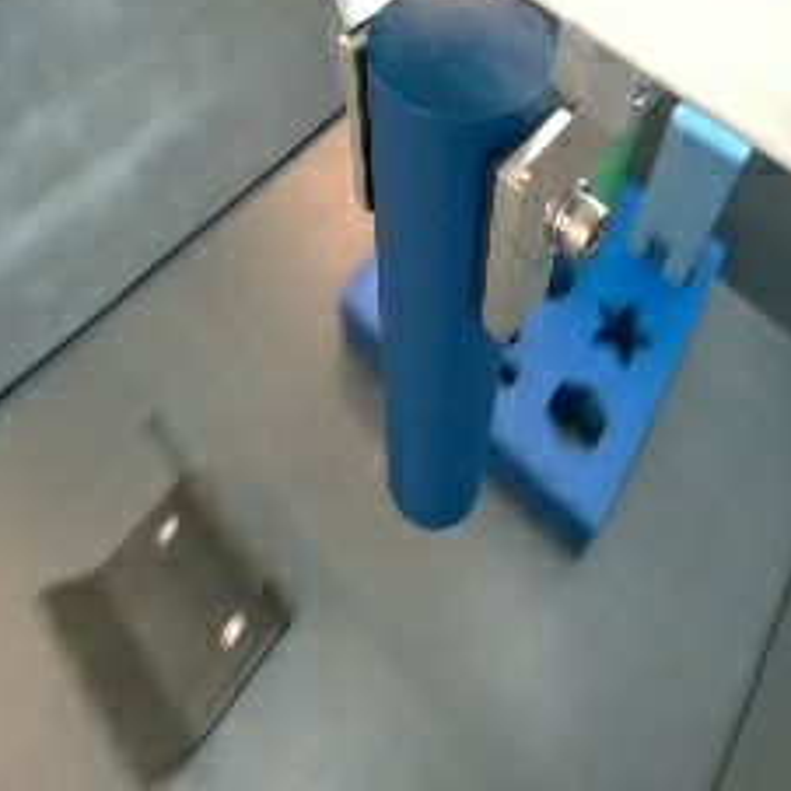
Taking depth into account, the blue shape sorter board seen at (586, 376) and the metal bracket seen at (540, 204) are 0.308 metres apart.
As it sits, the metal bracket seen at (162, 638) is 0.051 metres tall.
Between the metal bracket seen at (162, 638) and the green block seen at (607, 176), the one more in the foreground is the metal bracket.
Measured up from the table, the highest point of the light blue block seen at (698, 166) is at 0.150 metres.
